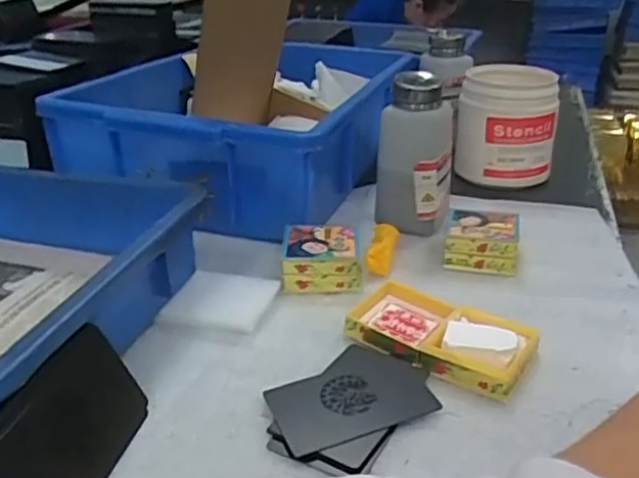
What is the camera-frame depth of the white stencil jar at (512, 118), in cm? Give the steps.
Edge pixels: (506, 64), (506, 188)
Real size across the view ≈ 12.5 cm
Size in pixels = 188 − 64 = 124 px
Focal length ≈ 640 px
Distance = focal length × real size / size in pixels = 640 × 12.5 / 124 = 64.5 cm
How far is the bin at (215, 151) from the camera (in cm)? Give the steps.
Edge pixels: (35, 109), (415, 64)
Real size across the view ≈ 39.2 cm
Size in pixels = √((415 − 35)² + (109 − 64)²) = 383 px
Distance = focal length × real size / size in pixels = 640 × 39.2 / 383 = 65.5 cm
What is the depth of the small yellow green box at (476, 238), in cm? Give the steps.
Edge pixels: (444, 241), (519, 241)
Real size across the view ≈ 5.8 cm
Size in pixels = 519 − 444 = 75 px
Distance = focal length × real size / size in pixels = 640 × 5.8 / 75 = 49.5 cm
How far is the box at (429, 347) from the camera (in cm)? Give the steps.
Edge pixels: (350, 309), (526, 368)
Real size across the view ≈ 11.5 cm
Size in pixels = √((526 − 350)² + (368 − 309)²) = 186 px
Distance = focal length × real size / size in pixels = 640 × 11.5 / 186 = 39.6 cm
